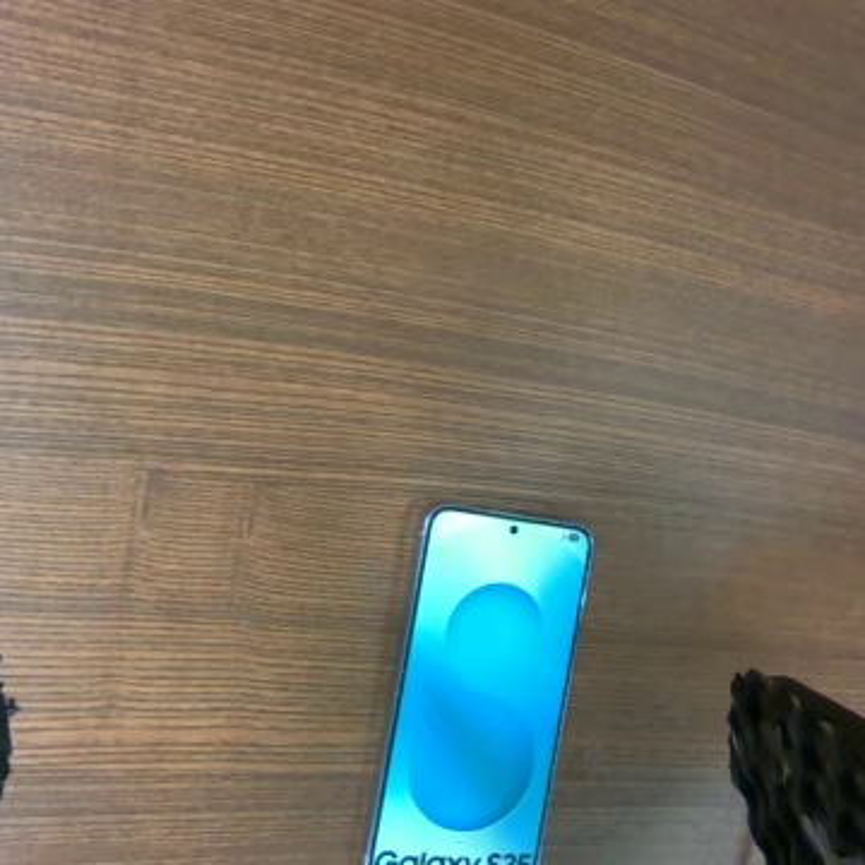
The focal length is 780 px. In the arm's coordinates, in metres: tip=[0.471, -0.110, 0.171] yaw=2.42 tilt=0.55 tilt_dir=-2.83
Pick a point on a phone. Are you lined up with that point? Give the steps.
Phone: pixel (467, 779)
Spot straight below the gripper: (222, 532)
Gap right in the image ≈ 0.092 m
Gap up in the image ≈ -0.095 m
Image right, in the arm's axes = (cos(yaw), sin(yaw)) = (cos(2.42), sin(2.42)) = (-0.751, 0.661)
Image up, in the arm's axes = (-sin(yaw), cos(yaw)) = (-0.661, -0.751)
Move = gap right × image right + gap up × image up = 0.092 × (-0.751, 0.661) + (-0.095) × (-0.661, -0.751) = (-0.006, 0.132) m
New position = tip + move = (0.471, -0.110) + (-0.006, 0.132) = (0.465, 0.022) m
Length of the move = √((-0.006)² + 0.132²) = 0.132 m
Lined up (within 0.02 m)? 0.132 ≥ 0.02, so no
